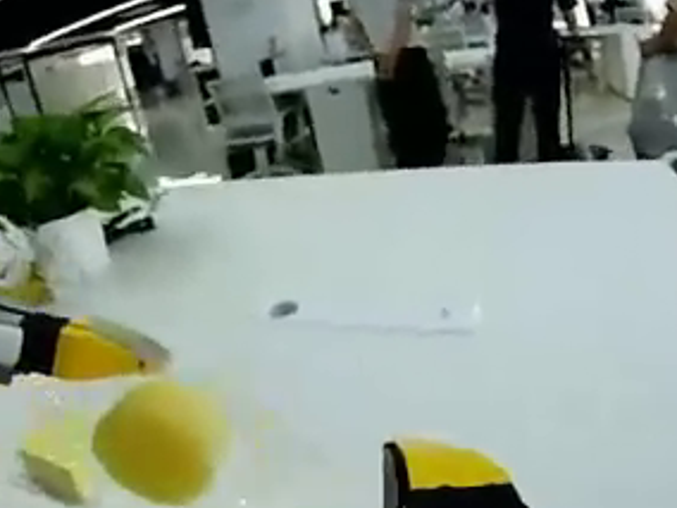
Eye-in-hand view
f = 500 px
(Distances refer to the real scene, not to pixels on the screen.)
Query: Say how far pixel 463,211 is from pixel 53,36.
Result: 575.2 centimetres
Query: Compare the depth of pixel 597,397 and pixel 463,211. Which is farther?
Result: pixel 463,211
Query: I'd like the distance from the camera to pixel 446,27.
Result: 525.3 centimetres
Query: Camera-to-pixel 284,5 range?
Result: 502.5 centimetres
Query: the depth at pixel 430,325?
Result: 59.2 centimetres
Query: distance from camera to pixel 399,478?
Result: 9.4 centimetres
